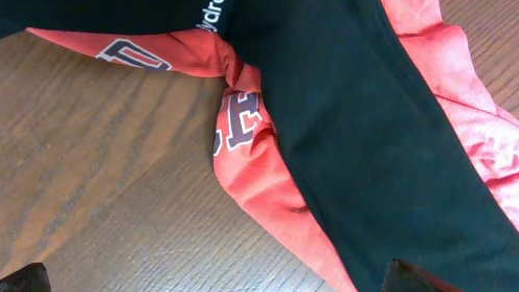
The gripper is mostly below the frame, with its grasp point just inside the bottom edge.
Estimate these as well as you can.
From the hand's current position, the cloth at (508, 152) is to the right.
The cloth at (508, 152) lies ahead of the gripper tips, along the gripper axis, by 0.16 meters.
